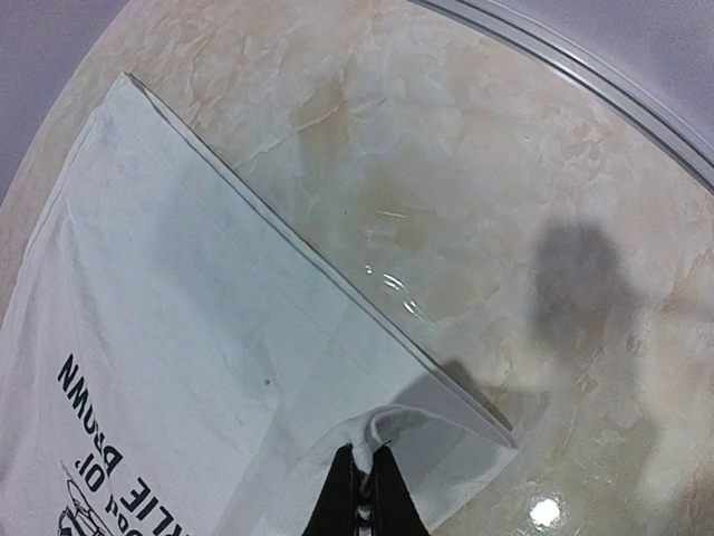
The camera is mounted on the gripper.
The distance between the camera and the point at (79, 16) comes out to 25.9 cm.
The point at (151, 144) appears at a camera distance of 22.0 cm.
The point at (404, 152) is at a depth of 17.5 cm.
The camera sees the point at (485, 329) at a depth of 15.5 cm.
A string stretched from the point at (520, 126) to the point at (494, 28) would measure 6.6 cm.
